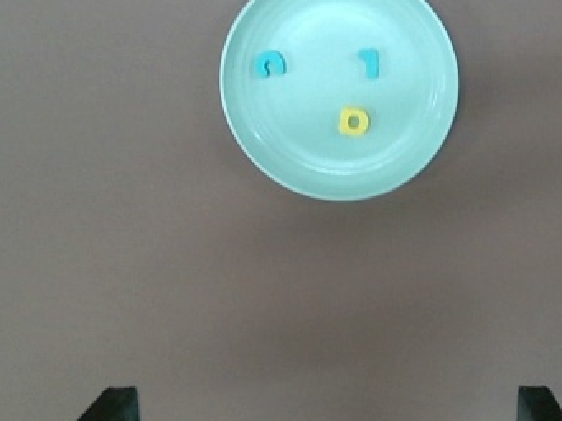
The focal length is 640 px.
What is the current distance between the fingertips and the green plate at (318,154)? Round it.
About 40 centimetres.
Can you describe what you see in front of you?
I see a plate with three small letter- or number-shaped pieces on it, resting on a plain surface. The plate is near the top of the view and is partly cut off by the edge. The tips of my gripper show at the bottom corners, and the rest of the surface is empty.
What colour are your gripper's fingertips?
Black.
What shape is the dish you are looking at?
Round.
